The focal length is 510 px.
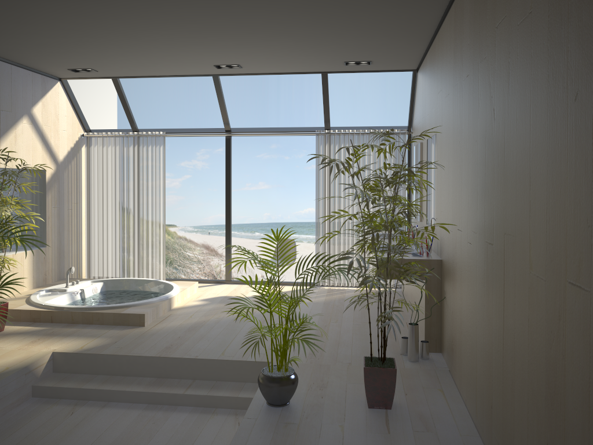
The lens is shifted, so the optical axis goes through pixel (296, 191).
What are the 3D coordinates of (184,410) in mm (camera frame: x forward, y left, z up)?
(3751, 820, -1600)

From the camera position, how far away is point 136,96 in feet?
52.7

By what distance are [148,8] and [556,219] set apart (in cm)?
338

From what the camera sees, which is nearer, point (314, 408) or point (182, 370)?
point (314, 408)

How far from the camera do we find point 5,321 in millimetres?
4840

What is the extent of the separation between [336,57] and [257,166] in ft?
39.1

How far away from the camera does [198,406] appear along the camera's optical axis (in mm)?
3807

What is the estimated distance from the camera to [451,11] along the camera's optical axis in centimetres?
383

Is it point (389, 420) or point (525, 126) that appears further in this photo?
point (389, 420)

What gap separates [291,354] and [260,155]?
13.4 metres

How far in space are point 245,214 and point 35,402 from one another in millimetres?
13463

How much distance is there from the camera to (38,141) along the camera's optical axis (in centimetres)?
624

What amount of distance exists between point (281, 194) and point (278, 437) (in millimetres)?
14575

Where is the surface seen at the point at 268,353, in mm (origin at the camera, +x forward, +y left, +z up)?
(4220, 226, -1328)

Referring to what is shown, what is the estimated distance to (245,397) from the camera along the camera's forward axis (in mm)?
3762

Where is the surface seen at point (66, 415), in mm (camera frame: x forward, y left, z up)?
(3670, 1644, -1599)

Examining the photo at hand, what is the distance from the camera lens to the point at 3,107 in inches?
222

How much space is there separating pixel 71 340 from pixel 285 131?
146 inches

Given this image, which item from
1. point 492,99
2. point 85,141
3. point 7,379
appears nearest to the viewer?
point 492,99

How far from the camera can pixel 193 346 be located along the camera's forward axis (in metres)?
4.40

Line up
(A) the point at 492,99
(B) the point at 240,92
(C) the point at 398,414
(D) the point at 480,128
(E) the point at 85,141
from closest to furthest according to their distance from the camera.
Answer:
(A) the point at 492,99
(D) the point at 480,128
(C) the point at 398,414
(E) the point at 85,141
(B) the point at 240,92

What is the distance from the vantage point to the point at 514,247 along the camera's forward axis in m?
2.24

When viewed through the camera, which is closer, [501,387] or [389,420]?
[501,387]
